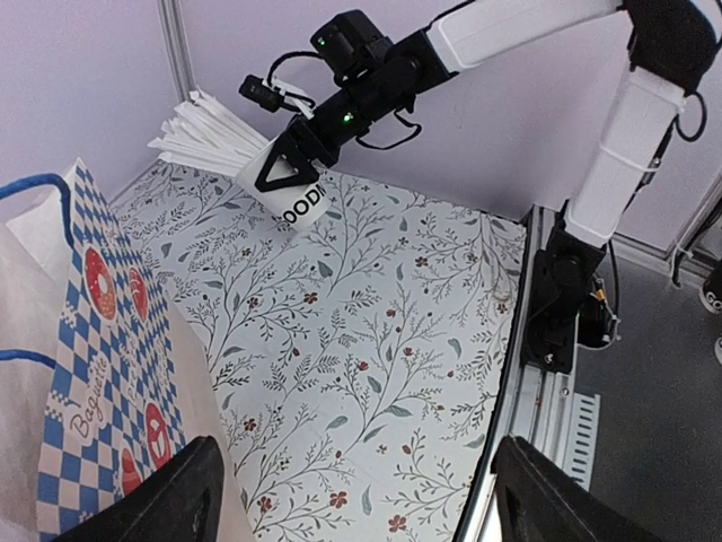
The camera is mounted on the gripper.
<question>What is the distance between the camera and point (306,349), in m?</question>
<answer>About 0.442 m.</answer>
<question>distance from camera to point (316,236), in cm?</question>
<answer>It's roughly 56.2 cm from the lens.</answer>
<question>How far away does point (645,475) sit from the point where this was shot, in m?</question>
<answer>Depth: 0.321 m.</answer>
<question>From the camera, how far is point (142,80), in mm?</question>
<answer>The depth is 610 mm.</answer>
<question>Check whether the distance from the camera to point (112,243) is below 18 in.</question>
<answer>yep</answer>
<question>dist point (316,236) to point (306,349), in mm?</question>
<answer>It comes to 185 mm.</answer>
